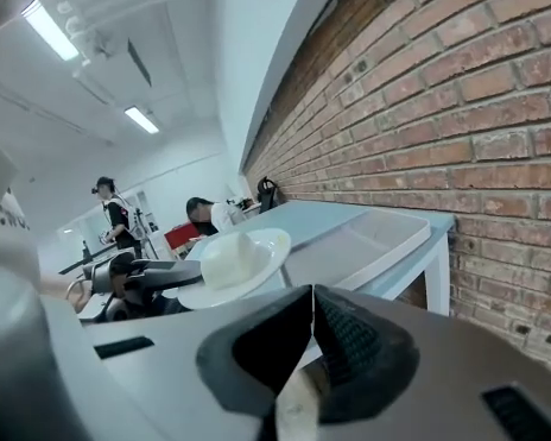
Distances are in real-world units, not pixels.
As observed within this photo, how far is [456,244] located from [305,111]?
31.71 inches

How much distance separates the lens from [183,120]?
3.843 metres

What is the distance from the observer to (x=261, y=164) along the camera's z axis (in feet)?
6.957

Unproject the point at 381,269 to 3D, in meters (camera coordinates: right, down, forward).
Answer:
(0.180, 0.090, 0.276)

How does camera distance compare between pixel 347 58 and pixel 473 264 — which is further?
pixel 347 58

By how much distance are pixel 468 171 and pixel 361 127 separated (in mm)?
349

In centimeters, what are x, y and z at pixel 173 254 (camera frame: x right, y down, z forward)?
(-243.2, 84.6, 420.7)

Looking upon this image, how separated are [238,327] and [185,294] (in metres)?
0.168

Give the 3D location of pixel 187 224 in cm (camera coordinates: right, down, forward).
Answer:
(-185.9, 9.9, 374.9)

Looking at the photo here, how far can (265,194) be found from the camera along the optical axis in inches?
71.59

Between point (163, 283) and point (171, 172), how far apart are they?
4.790 meters

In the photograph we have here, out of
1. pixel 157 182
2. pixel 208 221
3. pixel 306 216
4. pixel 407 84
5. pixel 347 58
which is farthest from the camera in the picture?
pixel 157 182

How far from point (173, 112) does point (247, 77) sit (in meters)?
3.471

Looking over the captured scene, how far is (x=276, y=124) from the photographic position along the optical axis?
3.836 ft

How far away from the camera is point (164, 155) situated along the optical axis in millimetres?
4049

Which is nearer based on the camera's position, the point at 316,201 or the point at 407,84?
the point at 407,84

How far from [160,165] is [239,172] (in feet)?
6.590

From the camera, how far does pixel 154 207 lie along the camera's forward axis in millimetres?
4230

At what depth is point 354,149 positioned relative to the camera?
562mm

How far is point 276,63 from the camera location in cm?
58.9

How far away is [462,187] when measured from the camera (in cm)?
26.1

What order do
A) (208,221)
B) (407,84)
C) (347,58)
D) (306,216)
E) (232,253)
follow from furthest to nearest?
(208,221)
(306,216)
(347,58)
(407,84)
(232,253)

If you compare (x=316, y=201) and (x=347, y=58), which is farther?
(x=316, y=201)
